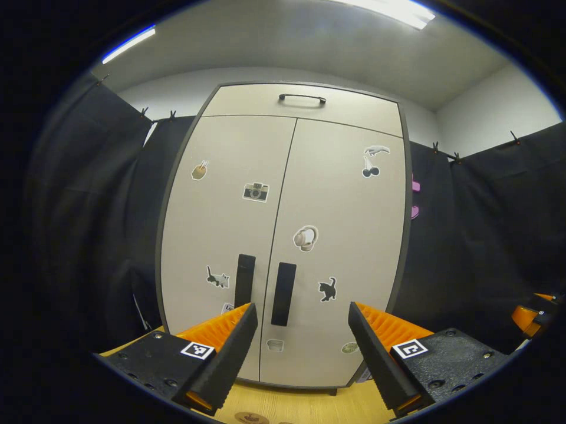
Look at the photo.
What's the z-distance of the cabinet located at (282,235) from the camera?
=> 0.327 m.
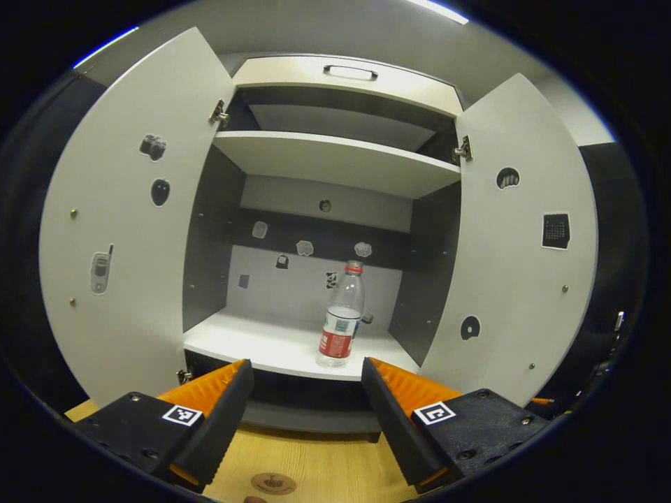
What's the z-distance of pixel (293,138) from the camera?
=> 0.351 m.
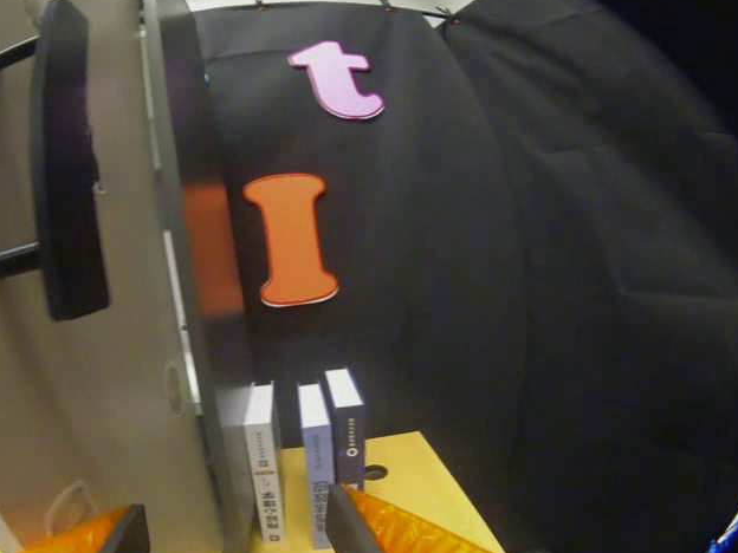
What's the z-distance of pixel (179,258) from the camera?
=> 0.281 m.
